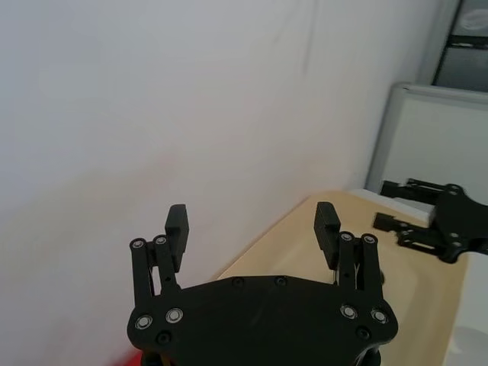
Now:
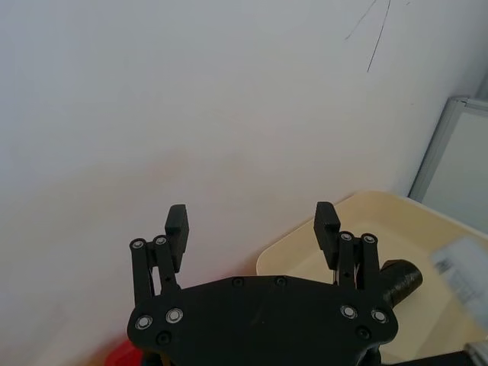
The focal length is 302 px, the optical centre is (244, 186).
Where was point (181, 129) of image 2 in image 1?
[84, 174]
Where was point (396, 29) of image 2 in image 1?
[328, 26]
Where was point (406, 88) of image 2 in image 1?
[348, 84]
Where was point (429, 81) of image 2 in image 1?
[370, 73]
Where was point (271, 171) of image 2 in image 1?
[211, 196]
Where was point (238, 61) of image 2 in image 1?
[145, 85]
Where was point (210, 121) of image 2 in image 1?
[122, 158]
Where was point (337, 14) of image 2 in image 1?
[259, 17]
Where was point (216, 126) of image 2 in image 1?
[132, 162]
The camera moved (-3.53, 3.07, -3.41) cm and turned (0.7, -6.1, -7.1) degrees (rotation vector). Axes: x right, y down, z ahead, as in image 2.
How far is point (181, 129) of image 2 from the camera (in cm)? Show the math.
Match in image 1: (84, 174)
Lens distortion: small
Without the rotation = (84, 174) rotated by (-0.7, 6.1, 7.1) degrees = (125, 161)
Parallax in x = 125 − 181 = -56 px
Pixels from centre = 125 − 244 = -119 px
Depth = (focal length × move right − pixels from centre × move ahead) ÷ parallax = (302 × (-3.53) − (-119) × (-3.41)) ÷ (-56) = (-1066.06 − 405.79) ÷ (-56) = -1471.85 ÷ (-56) = 26.3 cm
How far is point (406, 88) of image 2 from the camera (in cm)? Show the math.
Match in image 1: (348, 84)
Lens distortion: small
Without the rotation = (348, 84) rotated by (-0.7, 6.1, 7.1) degrees = (397, 100)
Parallax in y = 100 − 88 = 12 px
Pixels from centre = 100 − 186 = -86 px
Depth = (focal length × move down − pixels from centre × move ahead) ÷ parallax = (302 × 3.07 − (-86) × (-3.41)) ÷ 12 = (927.14 − 293.26) ÷ 12 = 633.88 ÷ 12 = 52.8 cm
